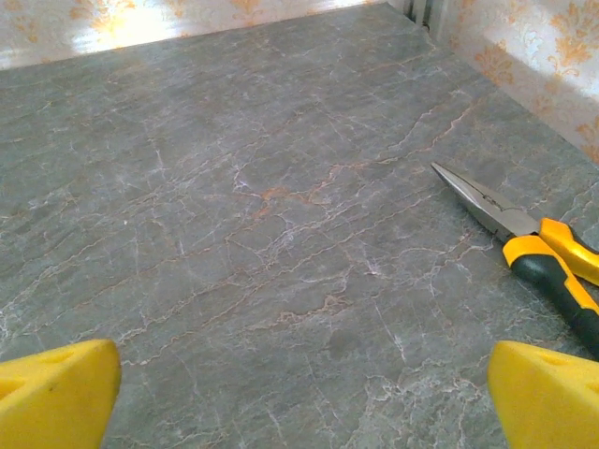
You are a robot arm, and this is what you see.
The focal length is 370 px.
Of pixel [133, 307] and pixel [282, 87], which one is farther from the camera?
pixel [282, 87]
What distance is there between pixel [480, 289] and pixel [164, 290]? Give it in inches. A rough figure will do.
6 in
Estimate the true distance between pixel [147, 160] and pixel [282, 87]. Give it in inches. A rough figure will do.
5 in
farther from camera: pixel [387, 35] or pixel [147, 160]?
pixel [387, 35]
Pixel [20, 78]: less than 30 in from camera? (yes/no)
yes
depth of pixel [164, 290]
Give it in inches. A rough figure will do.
7 in
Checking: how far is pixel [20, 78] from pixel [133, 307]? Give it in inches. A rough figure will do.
12 in
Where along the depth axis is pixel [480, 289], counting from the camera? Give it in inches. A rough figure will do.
7 in
